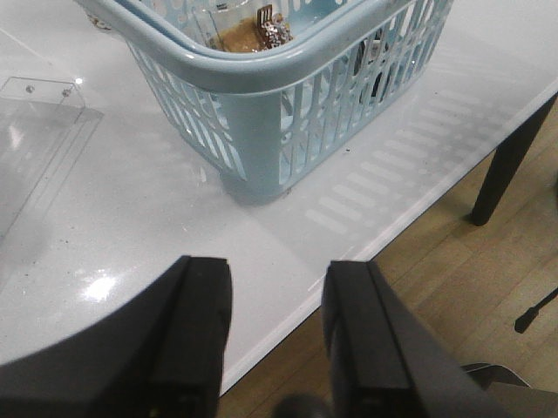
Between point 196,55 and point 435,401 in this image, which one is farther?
point 196,55

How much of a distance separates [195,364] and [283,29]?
1.336ft

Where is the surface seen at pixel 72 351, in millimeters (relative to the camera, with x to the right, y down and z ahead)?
(-34, 27, 71)

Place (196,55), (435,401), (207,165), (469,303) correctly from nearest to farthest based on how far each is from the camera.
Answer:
(435,401) → (196,55) → (207,165) → (469,303)

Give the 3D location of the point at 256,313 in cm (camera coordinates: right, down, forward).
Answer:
(-1.8, 9.9, 34.4)

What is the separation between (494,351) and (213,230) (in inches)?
37.95

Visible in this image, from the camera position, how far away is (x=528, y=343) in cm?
106.4

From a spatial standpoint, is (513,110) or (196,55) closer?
(196,55)

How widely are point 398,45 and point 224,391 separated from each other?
31.0 cm

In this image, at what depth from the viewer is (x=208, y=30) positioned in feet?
1.33

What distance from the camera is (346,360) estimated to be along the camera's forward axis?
0.260 ft

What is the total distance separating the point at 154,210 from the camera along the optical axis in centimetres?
40.2

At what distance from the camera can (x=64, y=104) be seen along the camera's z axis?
19.16 inches

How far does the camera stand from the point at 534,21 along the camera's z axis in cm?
52.8

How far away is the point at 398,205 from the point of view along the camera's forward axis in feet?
1.29

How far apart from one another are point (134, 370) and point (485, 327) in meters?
1.21

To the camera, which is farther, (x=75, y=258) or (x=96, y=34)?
(x=96, y=34)

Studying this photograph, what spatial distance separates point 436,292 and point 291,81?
106.1cm

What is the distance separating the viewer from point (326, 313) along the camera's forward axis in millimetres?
105

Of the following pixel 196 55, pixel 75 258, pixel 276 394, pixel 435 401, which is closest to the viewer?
pixel 435 401

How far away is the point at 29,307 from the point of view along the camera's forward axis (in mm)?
356

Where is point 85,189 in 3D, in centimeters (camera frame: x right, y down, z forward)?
(-18.9, 0.0, 42.0)

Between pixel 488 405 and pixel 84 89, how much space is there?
1.731 feet
